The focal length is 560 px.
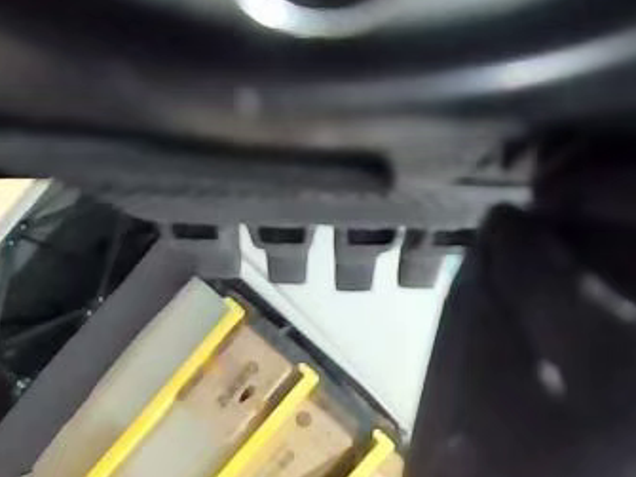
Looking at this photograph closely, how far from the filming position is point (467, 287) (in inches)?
2.09

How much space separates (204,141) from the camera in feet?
0.177

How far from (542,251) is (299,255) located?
0.068 meters

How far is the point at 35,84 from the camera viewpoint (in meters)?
0.050

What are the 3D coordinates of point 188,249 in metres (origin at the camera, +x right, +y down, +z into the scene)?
(-0.022, 0.002, 0.100)

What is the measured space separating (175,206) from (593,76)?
0.049m

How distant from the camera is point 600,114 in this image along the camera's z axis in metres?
0.049

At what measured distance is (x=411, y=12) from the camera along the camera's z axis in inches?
1.77

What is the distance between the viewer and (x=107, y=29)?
0.047 metres

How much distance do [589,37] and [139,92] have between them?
35 millimetres

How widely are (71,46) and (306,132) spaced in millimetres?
20

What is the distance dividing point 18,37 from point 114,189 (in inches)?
0.83

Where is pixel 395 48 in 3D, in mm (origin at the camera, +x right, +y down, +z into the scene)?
(6, -14, 46)

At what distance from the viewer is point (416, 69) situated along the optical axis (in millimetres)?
47

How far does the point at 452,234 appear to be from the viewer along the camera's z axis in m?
0.096

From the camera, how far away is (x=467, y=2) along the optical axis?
0.044 metres

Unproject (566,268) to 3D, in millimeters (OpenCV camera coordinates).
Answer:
(20, 3, 45)
